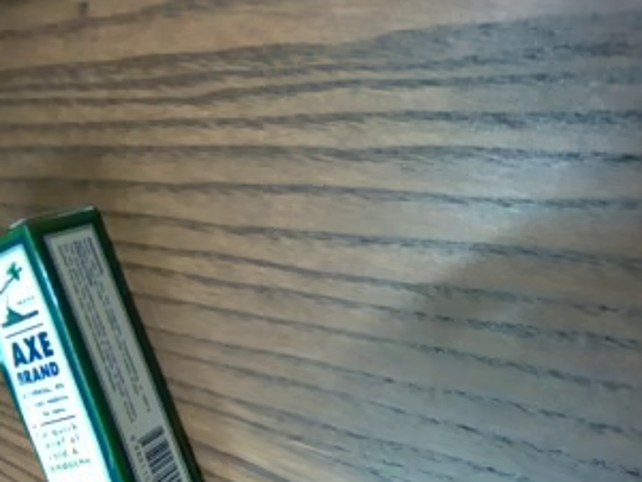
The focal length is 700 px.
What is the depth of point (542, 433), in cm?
14.6
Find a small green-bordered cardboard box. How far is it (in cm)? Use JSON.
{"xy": [41, 277], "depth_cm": 17.0}
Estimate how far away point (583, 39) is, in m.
0.125
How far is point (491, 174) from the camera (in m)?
0.138
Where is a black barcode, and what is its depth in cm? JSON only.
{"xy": [157, 446], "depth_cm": 18.4}
